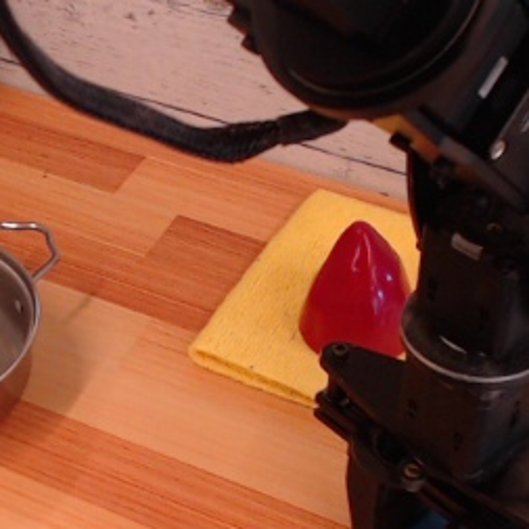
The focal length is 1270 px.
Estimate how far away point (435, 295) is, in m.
0.326
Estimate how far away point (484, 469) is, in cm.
35.2
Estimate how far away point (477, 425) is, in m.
0.338
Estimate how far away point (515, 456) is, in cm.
36.1
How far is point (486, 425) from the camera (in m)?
0.338
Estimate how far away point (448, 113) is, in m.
0.248
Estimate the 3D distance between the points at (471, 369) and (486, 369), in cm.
0.4
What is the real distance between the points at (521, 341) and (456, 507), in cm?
7.0
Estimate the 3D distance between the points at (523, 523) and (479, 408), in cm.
3.7
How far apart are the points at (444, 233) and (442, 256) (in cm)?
0.7
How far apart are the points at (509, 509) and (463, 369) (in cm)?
4.9
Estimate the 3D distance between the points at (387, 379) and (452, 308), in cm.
6.5
